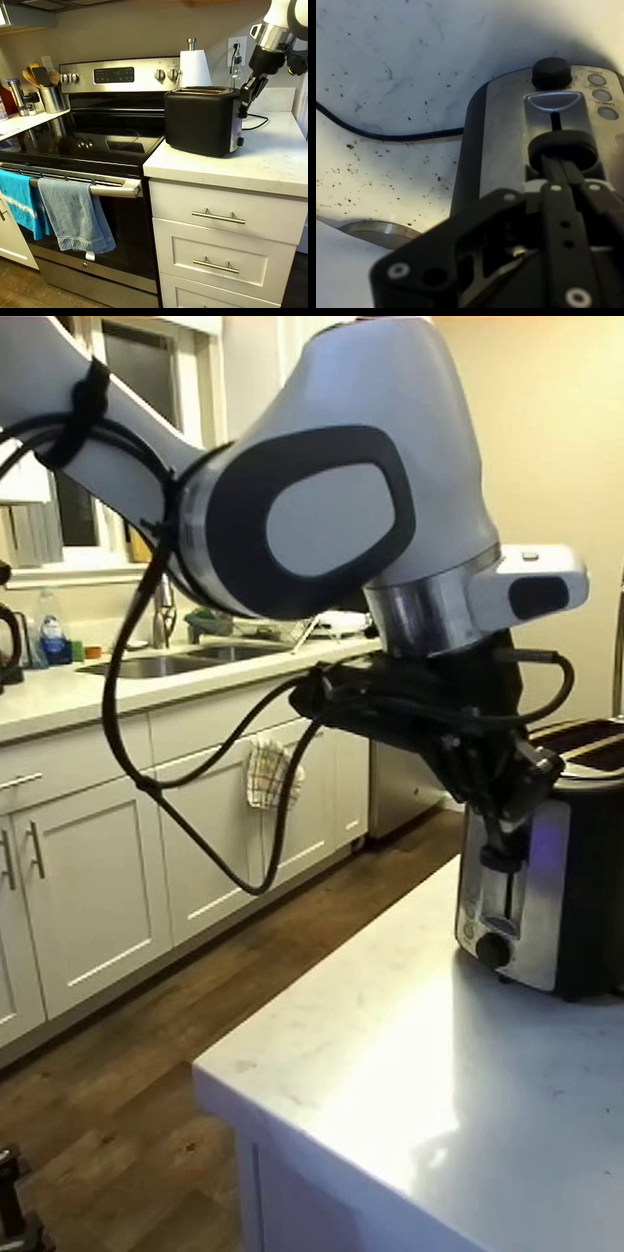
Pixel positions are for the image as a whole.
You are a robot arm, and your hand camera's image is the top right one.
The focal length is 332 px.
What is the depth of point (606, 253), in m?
0.095
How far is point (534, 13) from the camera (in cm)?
25.4
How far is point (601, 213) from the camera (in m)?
0.109
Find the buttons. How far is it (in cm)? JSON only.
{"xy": [602, 95], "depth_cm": 23.1}
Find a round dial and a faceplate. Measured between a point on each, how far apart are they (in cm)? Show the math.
Round dial: pixel (552, 72), depth ≈ 23.2 cm
Faceplate: pixel (505, 138), depth ≈ 20.9 cm
Difference across the image ≈ 5.7 cm
Depth difference = 23.2 - 20.9 = 2.3 cm
Total distance = √(difference across the image² + depth difference²) = √(5.7² + 2.3²) = 6.1 cm
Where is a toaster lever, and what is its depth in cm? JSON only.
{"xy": [564, 136], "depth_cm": 18.1}
